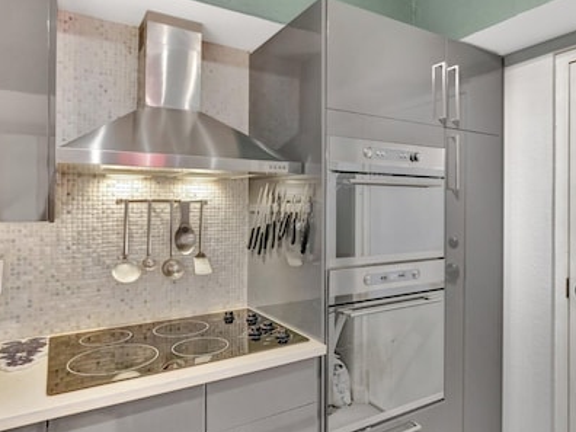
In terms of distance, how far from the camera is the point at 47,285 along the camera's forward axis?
1.63 m

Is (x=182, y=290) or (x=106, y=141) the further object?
(x=182, y=290)

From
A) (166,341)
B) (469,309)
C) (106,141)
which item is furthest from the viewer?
(469,309)

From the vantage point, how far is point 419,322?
1.73 meters

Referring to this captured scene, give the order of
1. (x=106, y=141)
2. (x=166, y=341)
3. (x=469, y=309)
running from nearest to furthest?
(x=106, y=141) → (x=166, y=341) → (x=469, y=309)

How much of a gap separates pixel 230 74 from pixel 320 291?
3.72ft

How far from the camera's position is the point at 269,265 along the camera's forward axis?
183cm

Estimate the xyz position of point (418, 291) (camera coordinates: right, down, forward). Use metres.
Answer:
(0.55, 0.32, 1.72)

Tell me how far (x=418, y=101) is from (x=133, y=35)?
1.22 metres

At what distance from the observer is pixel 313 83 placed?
153cm

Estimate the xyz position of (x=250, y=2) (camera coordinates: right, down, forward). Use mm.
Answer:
(-147, -872, 1708)

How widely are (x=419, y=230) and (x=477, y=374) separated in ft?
2.55

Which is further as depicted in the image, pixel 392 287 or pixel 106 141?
pixel 392 287

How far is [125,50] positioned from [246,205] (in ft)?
2.74

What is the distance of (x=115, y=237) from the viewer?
1.75 meters

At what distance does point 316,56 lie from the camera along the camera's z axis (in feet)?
4.99

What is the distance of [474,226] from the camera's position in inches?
74.0

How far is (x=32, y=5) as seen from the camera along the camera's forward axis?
4.38 feet

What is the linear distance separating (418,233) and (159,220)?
1.10 metres

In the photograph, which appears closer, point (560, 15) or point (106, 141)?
point (106, 141)

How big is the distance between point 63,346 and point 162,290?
1.43 feet

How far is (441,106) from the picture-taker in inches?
69.5

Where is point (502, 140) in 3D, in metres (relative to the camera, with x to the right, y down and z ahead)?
(1.06, -0.37, 2.00)
